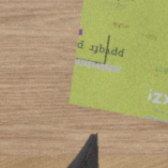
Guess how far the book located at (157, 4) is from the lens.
13.4 in or so.
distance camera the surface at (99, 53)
Roughly 14.3 in from the viewpoint.
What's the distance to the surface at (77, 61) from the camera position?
Its depth is about 14.6 in.
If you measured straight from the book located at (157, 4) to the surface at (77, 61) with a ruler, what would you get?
That's roughly 4.0 in.
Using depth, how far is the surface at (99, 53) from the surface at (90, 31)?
1.0 in
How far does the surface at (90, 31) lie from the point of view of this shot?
About 14.2 in from the camera.
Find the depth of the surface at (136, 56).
About 14.0 in from the camera.
